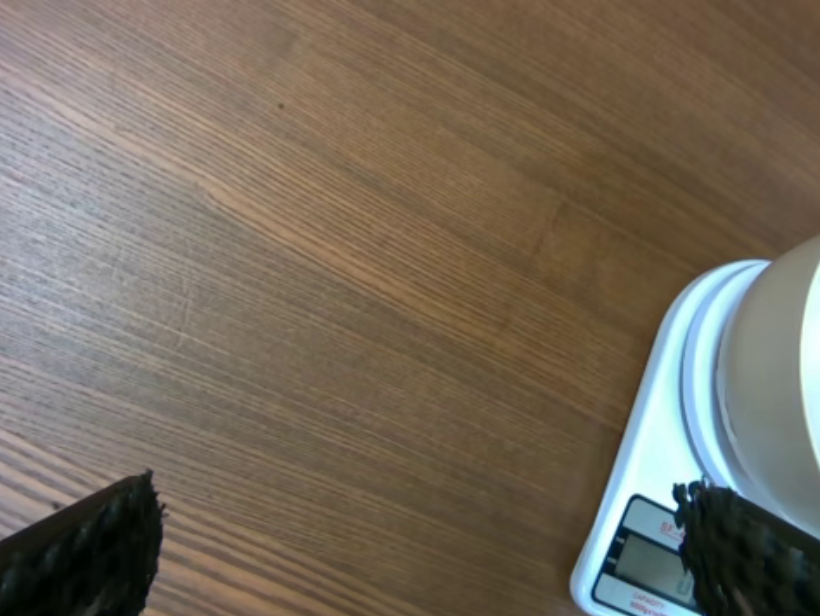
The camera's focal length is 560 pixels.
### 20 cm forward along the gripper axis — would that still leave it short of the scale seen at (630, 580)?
No

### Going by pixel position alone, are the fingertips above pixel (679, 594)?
Yes

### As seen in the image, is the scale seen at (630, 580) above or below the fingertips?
Below

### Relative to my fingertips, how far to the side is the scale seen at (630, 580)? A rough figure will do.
10 cm right

